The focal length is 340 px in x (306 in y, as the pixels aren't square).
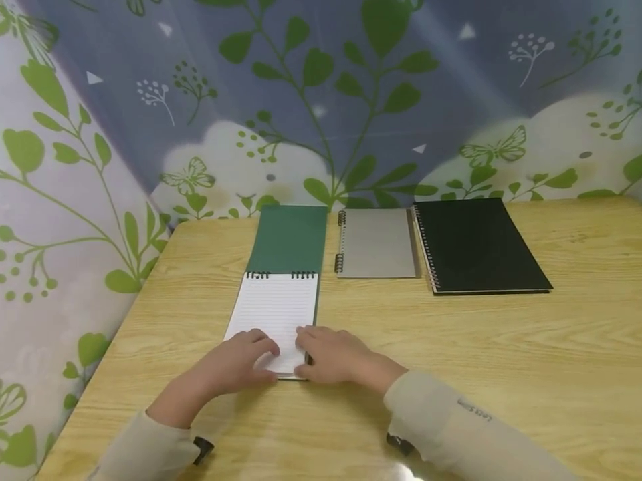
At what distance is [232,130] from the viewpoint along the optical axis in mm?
624

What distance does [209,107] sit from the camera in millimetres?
597

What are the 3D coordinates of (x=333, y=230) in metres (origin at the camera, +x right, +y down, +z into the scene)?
(0.026, -0.023, 0.708)

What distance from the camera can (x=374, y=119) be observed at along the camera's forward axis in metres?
0.583

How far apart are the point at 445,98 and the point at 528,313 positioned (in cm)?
40.2

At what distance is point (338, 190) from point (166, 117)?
14.13 inches

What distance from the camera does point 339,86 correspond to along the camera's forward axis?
1.773ft

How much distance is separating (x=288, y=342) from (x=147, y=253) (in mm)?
370

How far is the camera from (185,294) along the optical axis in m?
0.642

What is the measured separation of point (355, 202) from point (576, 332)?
46.3 centimetres

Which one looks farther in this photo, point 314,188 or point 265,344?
point 314,188

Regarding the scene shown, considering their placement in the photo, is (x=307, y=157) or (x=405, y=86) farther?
(x=307, y=157)

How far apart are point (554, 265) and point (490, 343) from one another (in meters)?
0.215

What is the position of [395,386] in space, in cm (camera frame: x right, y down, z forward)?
(7.8, 17.2, 35.6)

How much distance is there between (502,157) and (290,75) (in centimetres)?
41.4

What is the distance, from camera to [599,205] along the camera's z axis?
0.683 meters

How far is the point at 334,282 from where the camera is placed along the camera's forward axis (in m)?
0.602

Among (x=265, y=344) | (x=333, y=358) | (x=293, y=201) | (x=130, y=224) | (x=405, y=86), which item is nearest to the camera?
(x=333, y=358)

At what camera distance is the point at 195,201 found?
766mm

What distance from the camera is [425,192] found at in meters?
0.710

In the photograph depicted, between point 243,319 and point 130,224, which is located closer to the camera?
point 243,319

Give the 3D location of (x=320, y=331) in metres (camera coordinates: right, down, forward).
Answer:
(0.000, 0.144, 0.477)

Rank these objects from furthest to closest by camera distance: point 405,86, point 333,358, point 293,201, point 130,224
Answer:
1. point 293,201
2. point 130,224
3. point 405,86
4. point 333,358
